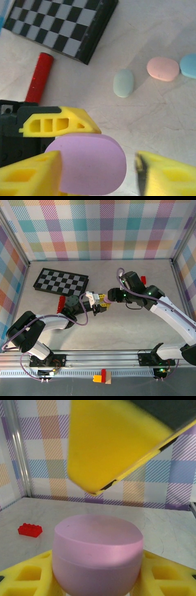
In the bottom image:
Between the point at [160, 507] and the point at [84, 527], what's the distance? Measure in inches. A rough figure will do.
Around 26 in.
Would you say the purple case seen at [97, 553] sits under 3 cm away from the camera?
No
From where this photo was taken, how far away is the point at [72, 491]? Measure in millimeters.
Roughly 759 mm.
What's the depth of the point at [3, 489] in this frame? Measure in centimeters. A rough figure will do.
67 cm or so.
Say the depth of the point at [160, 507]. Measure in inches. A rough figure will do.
Looks like 27 in.
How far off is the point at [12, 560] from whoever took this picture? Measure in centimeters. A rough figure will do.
That's 38 cm.
